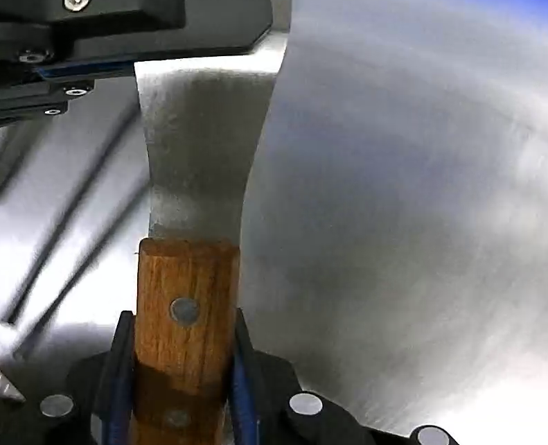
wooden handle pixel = (180,358)
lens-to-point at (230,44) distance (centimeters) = 8.2
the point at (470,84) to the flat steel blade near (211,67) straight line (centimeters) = 16.1
